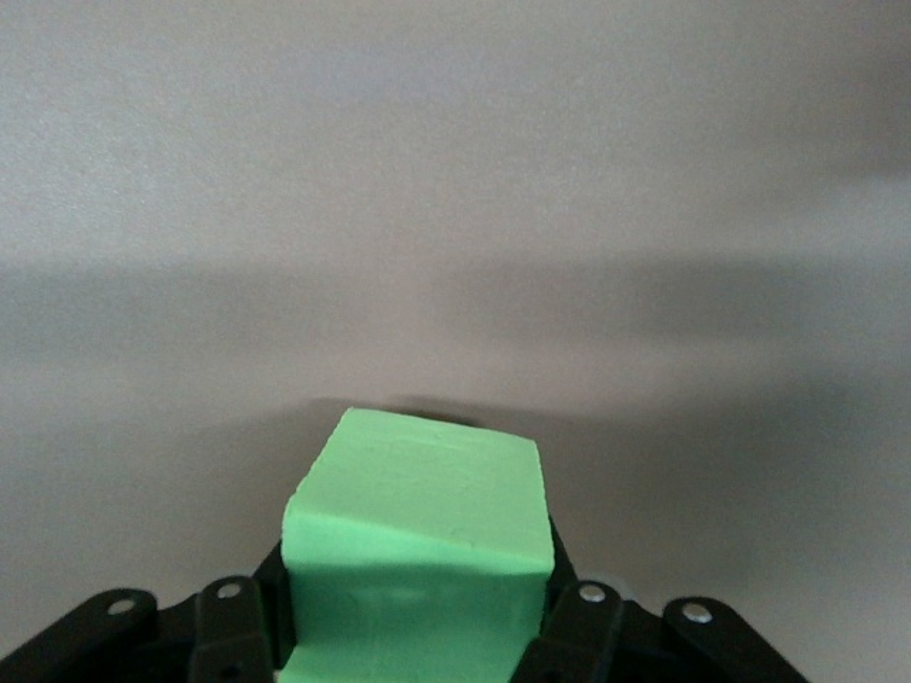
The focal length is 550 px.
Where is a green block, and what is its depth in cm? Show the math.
Location: (419, 547)
Opposite edges: (282, 544), (552, 550)
Size in the image = sqrt((552 - 282)^2 + (550 - 544)^2) = 270 px
True size ≈ 5.7 cm
Depth = focal length * true size / size in the image = 550 * 5.7 / 270 = 11.6 cm
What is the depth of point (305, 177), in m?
0.18
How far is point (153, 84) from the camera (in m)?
0.17
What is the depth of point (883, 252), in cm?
20.4
